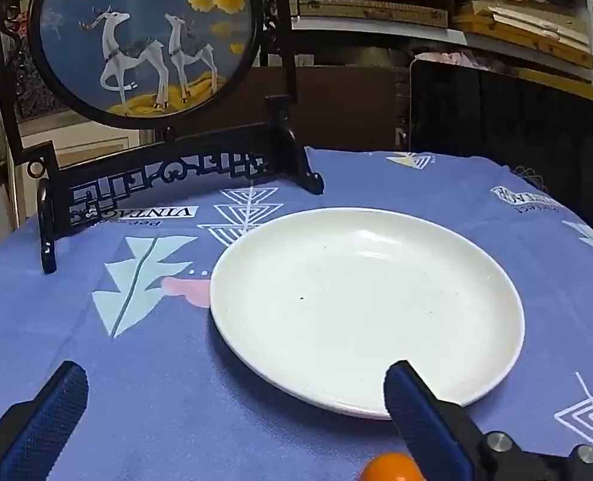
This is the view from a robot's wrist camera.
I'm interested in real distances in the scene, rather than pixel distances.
Question: How far is it from pixel <240, 449> over to pixel <235, 479>?
Answer: roughly 2.1 cm

Question: How far does the camera sit from pixel <494, 419>?
Answer: I'd say 20.2 cm.

Question: Is pixel <235, 479> at less than 8 cm from the camera? Answer yes or no.
Answer: No

Question: how far away is pixel <315, 109> from the camera in this shot
Answer: 117.5 cm.

Question: distance pixel <459, 160> and pixel <357, 239>
Answer: The distance is about 43.7 cm.

